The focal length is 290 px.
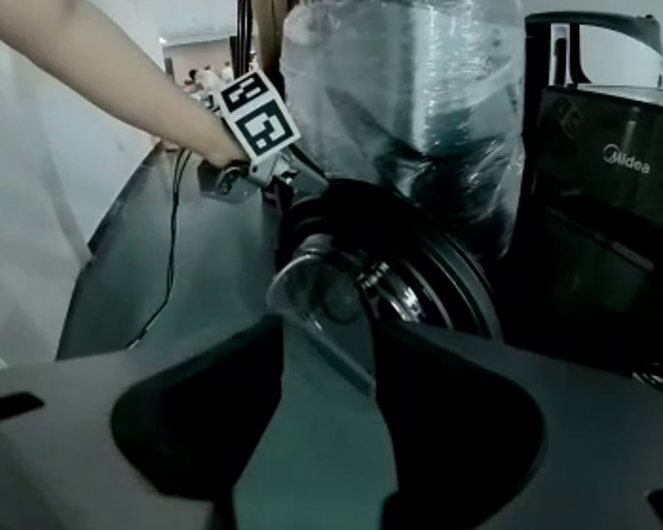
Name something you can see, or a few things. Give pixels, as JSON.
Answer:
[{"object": "door", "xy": [380, 259]}]

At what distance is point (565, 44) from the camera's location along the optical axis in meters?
0.630

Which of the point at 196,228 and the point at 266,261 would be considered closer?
the point at 266,261

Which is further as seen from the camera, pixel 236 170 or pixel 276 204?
pixel 276 204

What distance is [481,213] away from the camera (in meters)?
0.681

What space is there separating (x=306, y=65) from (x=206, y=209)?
159.6 centimetres

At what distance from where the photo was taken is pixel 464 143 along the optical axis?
55.4 centimetres

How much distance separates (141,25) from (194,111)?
461.5 cm

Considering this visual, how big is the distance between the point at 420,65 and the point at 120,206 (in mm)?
2464

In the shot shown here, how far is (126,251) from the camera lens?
1.573 metres

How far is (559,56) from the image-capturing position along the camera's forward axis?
2.191 feet

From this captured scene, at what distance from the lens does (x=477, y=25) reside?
1.344 ft

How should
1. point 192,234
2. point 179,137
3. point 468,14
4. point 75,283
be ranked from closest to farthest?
point 179,137 < point 468,14 < point 75,283 < point 192,234

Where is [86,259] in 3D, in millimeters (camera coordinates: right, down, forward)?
(-1433, 56, 1422)

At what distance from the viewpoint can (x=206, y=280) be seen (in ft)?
4.555

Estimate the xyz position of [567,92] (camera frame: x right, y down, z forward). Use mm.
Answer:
(237, -152, 199)

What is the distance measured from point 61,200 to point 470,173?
1896mm

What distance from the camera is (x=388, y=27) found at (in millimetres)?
415
